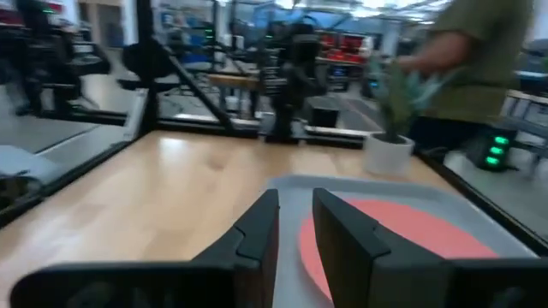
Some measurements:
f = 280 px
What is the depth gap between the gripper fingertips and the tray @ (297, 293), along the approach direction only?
~122 millimetres.
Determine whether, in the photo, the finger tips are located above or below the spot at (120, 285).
Above.
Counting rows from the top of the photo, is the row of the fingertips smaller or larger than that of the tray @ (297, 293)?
Smaller.
